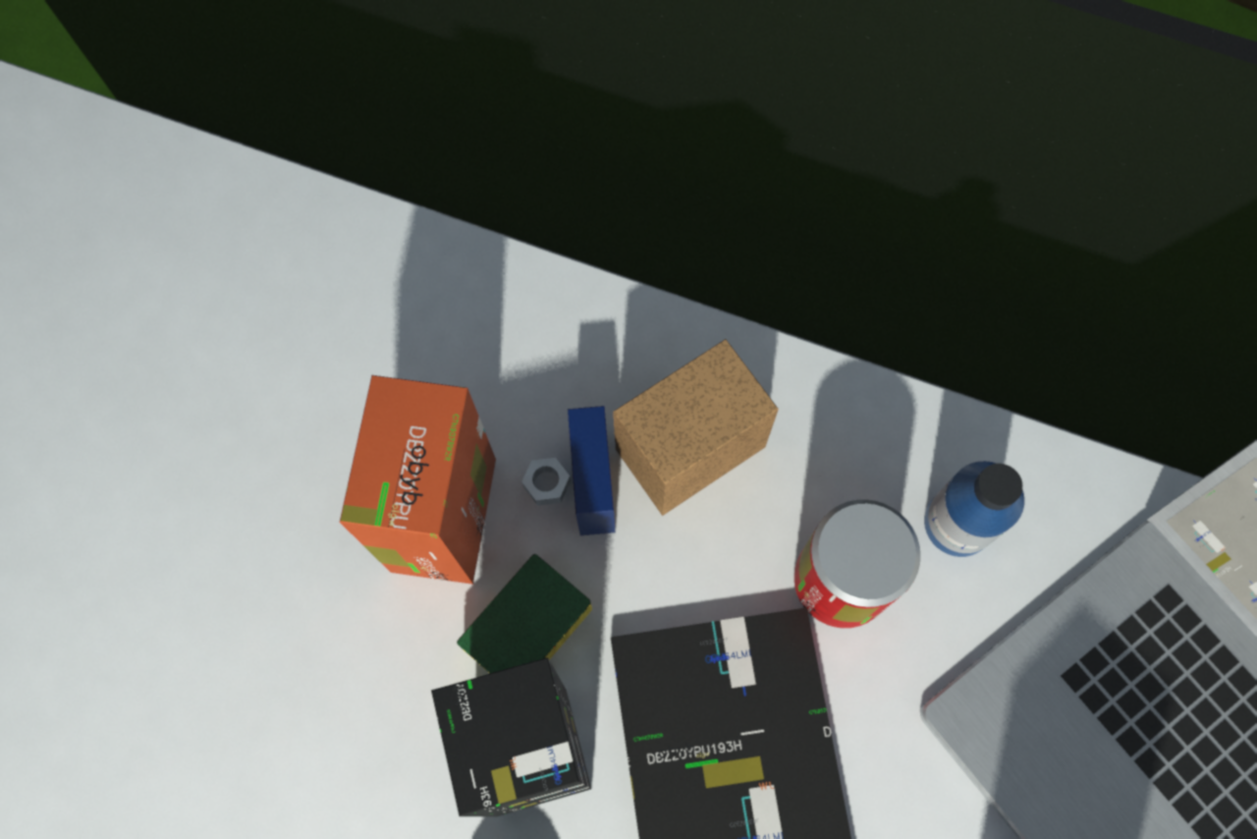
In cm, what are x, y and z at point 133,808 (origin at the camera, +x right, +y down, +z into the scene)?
(-35.9, 28.1, 89.5)

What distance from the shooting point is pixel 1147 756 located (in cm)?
88.8

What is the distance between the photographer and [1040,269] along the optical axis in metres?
1.325

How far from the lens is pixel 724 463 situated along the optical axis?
927mm

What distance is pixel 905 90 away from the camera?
1.126m

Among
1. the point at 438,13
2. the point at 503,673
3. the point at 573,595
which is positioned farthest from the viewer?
the point at 438,13

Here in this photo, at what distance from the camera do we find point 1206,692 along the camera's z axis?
2.960 feet

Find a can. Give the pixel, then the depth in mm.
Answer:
(856, 563), 834 mm

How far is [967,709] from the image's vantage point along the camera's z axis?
2.952ft

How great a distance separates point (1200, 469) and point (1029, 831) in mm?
927

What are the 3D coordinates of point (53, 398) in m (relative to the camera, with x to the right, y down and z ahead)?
(-0.461, -0.017, 0.991)

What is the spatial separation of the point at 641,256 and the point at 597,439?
0.807 meters

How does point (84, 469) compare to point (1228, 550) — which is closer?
point (1228, 550)

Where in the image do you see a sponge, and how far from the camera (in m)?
(525, 619), 0.899 m

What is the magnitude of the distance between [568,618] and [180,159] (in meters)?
0.523

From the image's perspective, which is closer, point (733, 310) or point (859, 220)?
point (859, 220)

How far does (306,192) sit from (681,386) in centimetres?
38.7

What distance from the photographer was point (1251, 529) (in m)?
0.891

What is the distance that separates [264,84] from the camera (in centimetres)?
161.4
